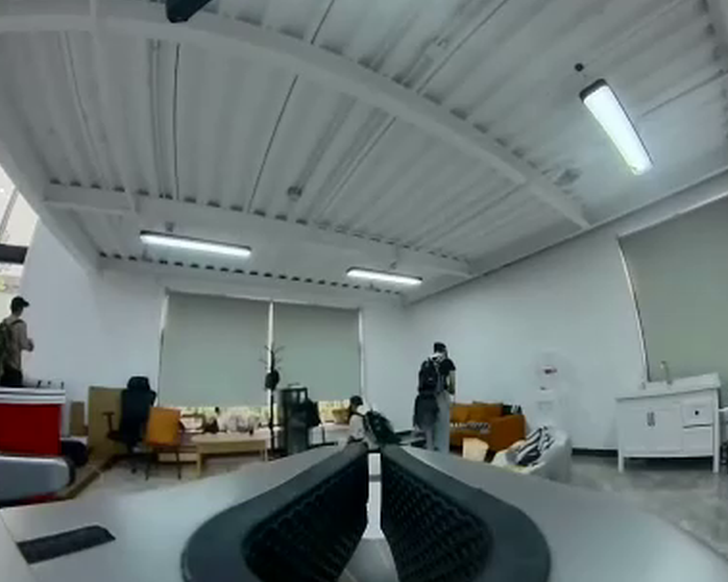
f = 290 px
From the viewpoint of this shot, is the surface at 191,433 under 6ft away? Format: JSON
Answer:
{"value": false}
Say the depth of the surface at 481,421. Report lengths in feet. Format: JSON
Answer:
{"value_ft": 11.8}
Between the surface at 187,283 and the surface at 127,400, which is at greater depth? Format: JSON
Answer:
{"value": "surface at 187,283"}
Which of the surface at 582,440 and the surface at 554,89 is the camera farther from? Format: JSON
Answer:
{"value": "surface at 582,440"}
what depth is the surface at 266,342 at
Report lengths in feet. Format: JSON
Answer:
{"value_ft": 15.1}
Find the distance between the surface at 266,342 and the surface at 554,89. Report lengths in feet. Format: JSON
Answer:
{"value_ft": 15.7}
